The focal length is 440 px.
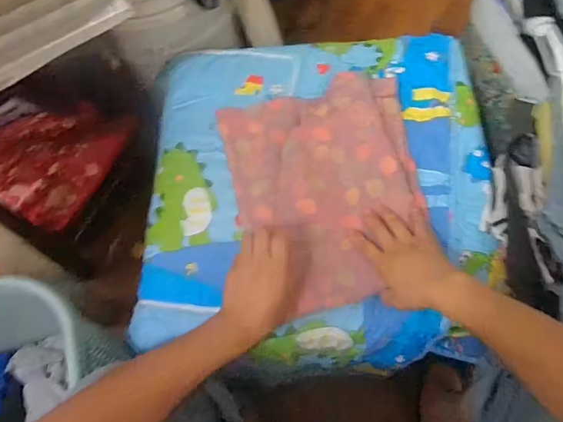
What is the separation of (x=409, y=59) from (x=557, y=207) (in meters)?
0.37

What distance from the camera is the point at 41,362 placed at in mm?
746

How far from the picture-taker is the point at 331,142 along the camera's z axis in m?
0.65

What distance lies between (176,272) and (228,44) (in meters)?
0.52

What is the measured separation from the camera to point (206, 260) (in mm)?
629

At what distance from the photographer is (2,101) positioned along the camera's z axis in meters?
0.87

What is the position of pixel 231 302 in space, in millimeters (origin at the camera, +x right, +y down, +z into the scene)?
(-54, 103, 507)

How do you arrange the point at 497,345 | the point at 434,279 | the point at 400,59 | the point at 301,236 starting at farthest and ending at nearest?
the point at 400,59 > the point at 301,236 > the point at 434,279 > the point at 497,345

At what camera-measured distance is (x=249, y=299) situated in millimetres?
501

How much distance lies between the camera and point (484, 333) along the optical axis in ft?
1.43

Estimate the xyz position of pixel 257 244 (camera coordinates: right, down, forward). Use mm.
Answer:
(-26, 39, 527)

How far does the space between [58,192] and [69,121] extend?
14.1 cm

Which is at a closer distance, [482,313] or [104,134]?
[482,313]

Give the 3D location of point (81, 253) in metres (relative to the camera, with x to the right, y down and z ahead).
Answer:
(-0.404, 0.085, 0.952)

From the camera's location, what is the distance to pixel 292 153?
2.175ft

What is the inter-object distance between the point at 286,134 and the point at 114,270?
1.847ft

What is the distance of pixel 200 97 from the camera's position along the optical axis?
73.9 centimetres

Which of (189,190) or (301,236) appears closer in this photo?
(301,236)

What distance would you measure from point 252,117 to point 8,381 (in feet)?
1.91

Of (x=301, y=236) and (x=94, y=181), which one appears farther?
(x=94, y=181)

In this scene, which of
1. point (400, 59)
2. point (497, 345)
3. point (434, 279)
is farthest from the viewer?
point (400, 59)

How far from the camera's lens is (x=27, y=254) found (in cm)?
70.3

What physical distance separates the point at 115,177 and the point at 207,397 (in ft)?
1.85
